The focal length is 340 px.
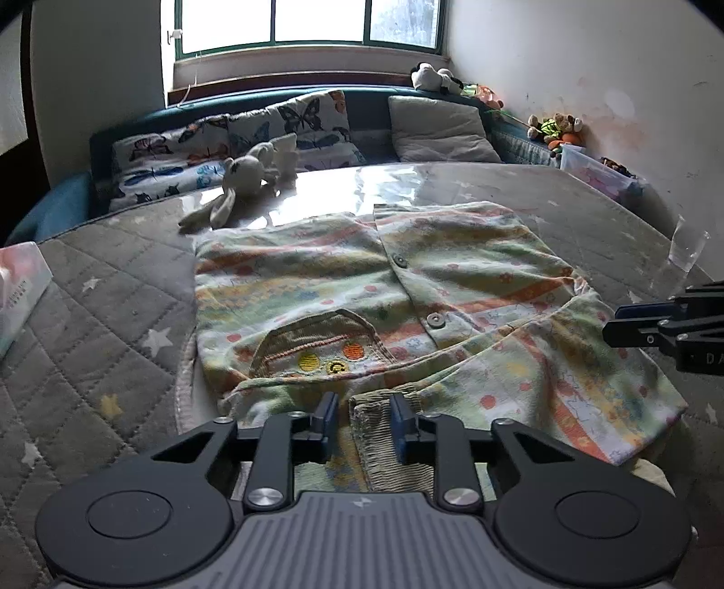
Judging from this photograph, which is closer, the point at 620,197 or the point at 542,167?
the point at 542,167

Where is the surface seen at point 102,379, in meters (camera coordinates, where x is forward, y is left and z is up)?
(0.177, 0.180, -0.041)

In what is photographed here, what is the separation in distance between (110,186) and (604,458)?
5.859ft

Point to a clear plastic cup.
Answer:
(687, 245)

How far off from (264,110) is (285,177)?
120.4cm

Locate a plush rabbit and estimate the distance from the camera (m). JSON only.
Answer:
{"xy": [245, 181], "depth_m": 0.367}

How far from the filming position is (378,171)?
474 mm

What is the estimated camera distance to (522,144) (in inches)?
63.46

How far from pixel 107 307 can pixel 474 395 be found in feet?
0.96

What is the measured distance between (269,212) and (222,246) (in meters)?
0.10

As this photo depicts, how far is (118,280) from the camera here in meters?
0.26

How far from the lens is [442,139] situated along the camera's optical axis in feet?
5.31

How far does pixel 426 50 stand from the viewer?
6.898ft

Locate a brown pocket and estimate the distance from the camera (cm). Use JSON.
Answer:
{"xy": [317, 345], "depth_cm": 21.0}

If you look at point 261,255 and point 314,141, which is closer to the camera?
point 261,255

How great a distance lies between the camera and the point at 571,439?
0.15 m

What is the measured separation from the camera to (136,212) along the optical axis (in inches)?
14.57

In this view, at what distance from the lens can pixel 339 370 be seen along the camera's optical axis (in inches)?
7.84

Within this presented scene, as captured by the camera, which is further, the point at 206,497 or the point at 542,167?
the point at 542,167

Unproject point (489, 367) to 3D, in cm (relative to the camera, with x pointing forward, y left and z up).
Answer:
(18.7, -7.3, -2.8)
